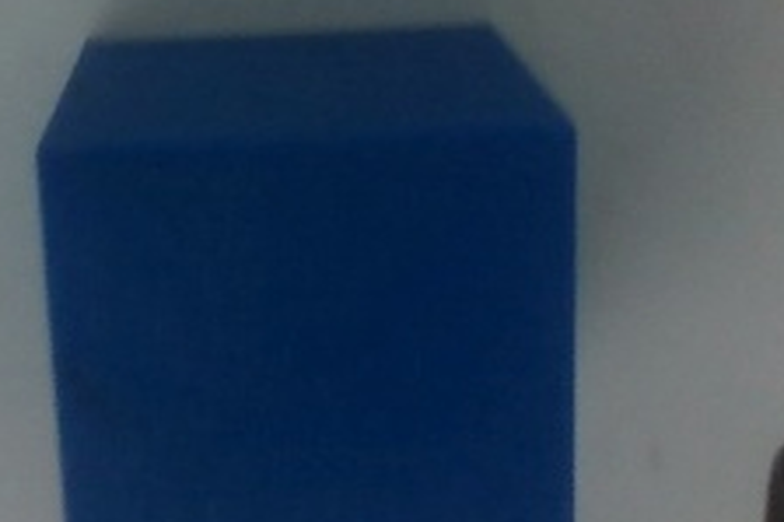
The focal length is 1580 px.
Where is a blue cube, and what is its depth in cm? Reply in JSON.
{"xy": [302, 183], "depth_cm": 14.0}
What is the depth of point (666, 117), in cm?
19.2
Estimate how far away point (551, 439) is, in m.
0.146
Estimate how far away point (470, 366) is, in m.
0.144
